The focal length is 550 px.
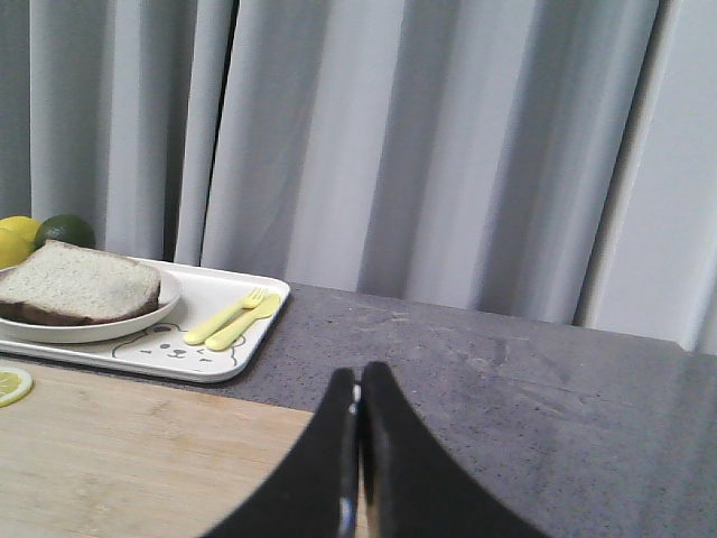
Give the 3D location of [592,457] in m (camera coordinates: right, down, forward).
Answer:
(0.193, 0.164, 0.454)

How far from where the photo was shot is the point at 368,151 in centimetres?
71.2

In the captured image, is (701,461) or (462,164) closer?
(701,461)

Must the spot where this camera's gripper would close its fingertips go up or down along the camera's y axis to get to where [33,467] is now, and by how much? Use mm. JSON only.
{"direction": "down", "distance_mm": 97}

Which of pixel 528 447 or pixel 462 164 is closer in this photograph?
pixel 528 447

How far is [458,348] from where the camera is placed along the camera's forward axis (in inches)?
24.68

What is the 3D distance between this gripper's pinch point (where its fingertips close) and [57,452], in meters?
0.322

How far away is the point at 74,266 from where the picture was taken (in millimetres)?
557

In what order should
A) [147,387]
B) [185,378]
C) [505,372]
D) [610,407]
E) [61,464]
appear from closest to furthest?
[61,464] < [147,387] < [185,378] < [610,407] < [505,372]

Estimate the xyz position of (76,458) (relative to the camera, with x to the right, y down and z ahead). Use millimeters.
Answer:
(-176, 128, 353)

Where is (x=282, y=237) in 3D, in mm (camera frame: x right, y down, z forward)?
(-104, -28, 790)

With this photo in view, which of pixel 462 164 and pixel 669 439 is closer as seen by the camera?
pixel 669 439

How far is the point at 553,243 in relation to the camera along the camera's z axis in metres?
0.743

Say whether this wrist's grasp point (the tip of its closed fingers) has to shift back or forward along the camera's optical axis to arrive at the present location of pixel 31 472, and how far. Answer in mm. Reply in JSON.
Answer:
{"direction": "forward", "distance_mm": 220}

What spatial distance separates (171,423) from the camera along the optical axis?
0.400m

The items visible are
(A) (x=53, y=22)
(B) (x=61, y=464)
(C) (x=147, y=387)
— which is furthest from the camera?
(A) (x=53, y=22)

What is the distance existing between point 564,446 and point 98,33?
0.742 metres

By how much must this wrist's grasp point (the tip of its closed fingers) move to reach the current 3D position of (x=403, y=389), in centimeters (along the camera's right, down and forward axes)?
(4.3, 9.3, 40.3)

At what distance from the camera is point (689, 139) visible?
2.160 feet

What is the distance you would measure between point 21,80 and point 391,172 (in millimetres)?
519

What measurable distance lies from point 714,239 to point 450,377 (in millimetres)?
394

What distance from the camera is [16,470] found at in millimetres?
336

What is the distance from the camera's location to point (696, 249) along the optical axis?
69.3 cm

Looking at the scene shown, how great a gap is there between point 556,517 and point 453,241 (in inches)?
16.58

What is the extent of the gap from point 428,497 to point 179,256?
0.744 metres

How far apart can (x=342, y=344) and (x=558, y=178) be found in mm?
372

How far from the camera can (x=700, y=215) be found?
0.681 metres
